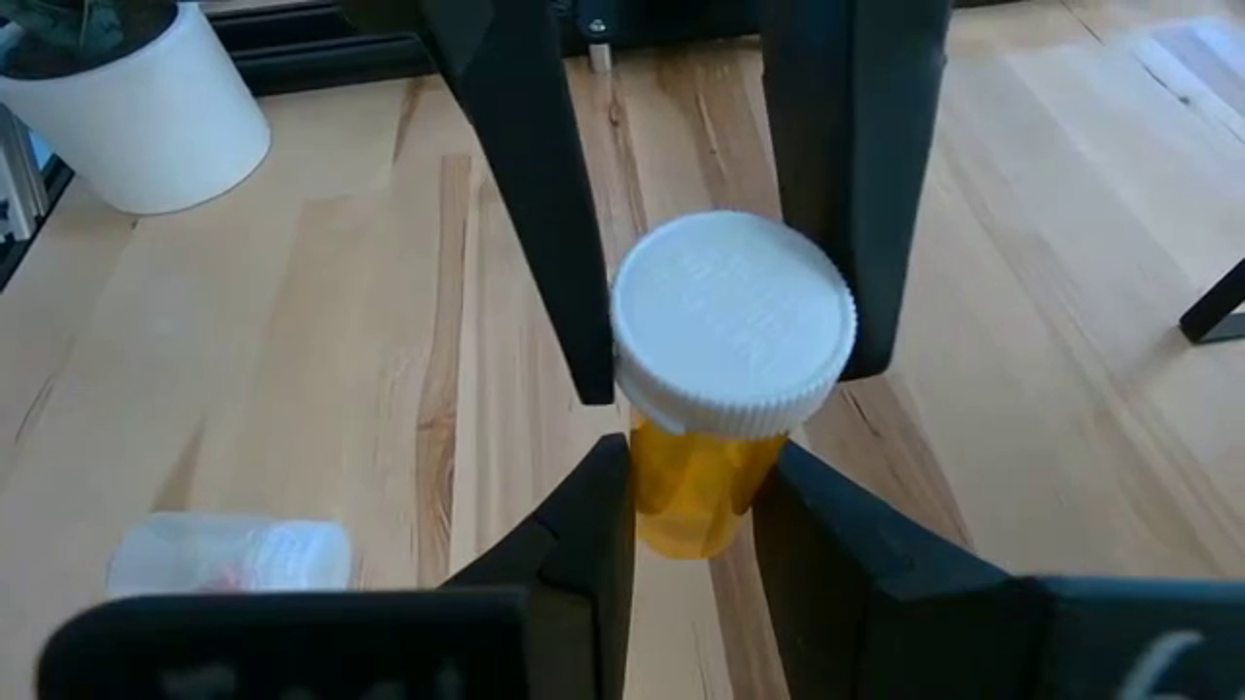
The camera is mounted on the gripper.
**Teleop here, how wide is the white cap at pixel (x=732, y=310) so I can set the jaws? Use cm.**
About 2.6 cm, judging by the image.

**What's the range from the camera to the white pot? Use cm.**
30.2 cm or so.

